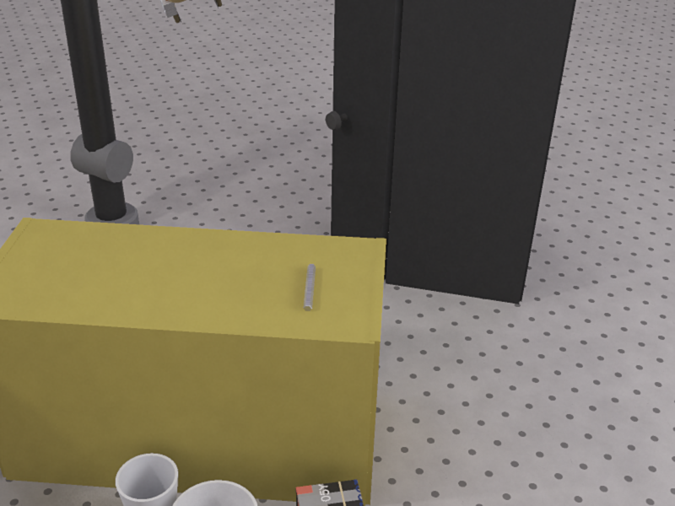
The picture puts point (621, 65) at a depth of 6.9 feet.
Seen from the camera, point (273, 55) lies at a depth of 6.9 feet.
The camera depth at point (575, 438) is 3.4 feet.
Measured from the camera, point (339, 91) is 4.0 feet away.
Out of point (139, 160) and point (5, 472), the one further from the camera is point (139, 160).
